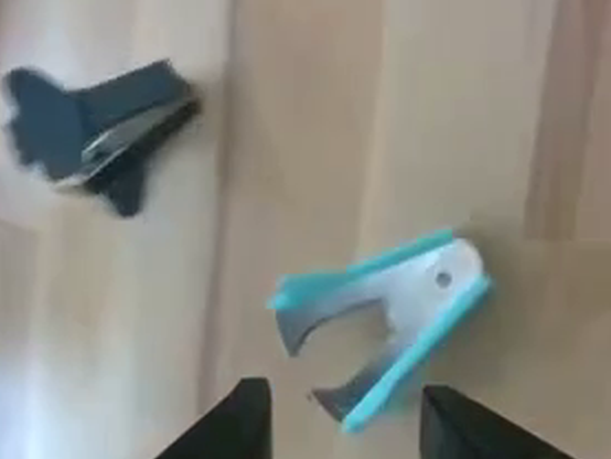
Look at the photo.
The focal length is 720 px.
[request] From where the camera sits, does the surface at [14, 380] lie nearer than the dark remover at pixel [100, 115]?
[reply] No.
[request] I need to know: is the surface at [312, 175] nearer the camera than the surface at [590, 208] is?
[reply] No.
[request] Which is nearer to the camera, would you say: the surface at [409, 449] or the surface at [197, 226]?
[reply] surface at [409, 449]
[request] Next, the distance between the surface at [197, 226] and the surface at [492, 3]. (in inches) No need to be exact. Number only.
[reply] 4
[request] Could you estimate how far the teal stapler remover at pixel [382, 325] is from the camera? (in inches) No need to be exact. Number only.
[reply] 8
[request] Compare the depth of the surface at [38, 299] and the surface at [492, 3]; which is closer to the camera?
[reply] surface at [492, 3]
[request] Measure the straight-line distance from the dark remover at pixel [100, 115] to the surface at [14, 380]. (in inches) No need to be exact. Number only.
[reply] 5
